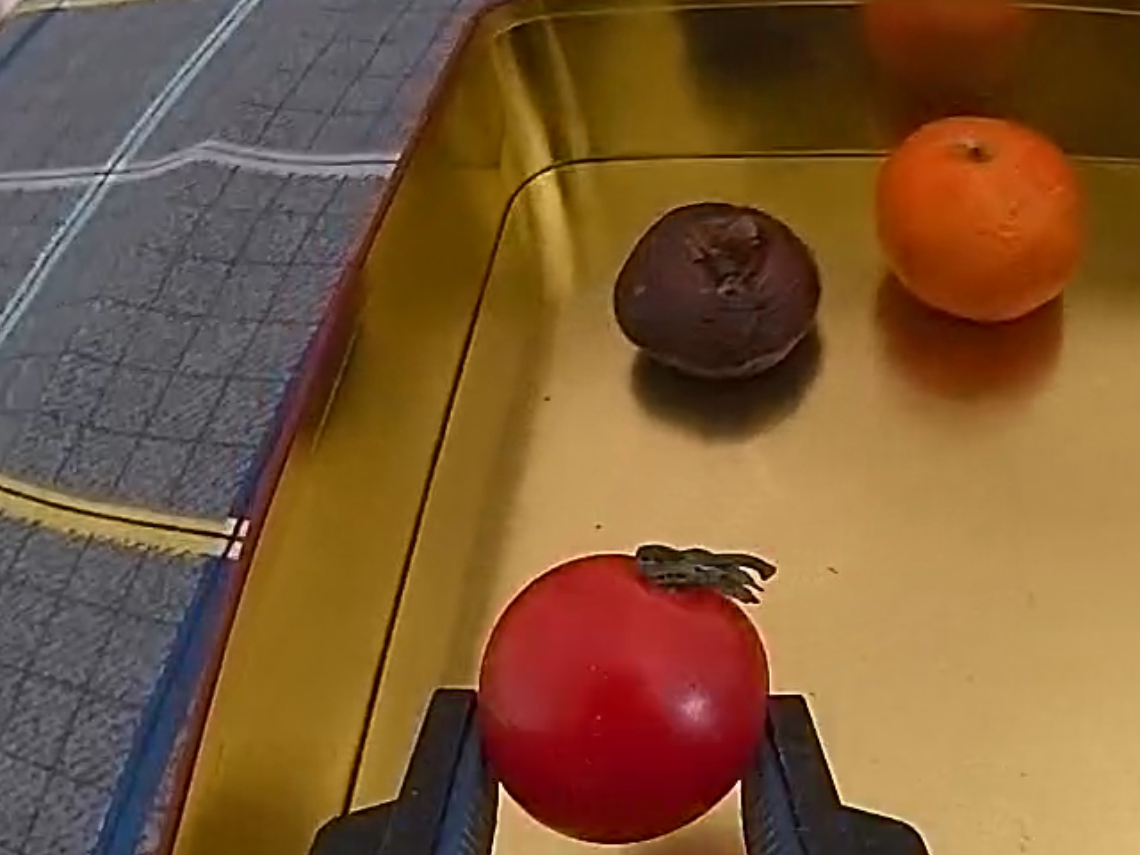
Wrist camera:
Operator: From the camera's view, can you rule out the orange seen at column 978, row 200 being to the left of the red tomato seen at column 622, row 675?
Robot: Yes
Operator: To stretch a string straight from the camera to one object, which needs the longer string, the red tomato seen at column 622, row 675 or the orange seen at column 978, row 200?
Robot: The orange
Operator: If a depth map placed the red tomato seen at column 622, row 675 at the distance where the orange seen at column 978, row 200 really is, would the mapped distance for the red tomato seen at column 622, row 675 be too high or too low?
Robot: Too high
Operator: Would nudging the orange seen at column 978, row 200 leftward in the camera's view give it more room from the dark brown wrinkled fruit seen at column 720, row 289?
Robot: No
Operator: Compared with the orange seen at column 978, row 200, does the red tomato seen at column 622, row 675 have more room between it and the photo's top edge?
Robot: Yes
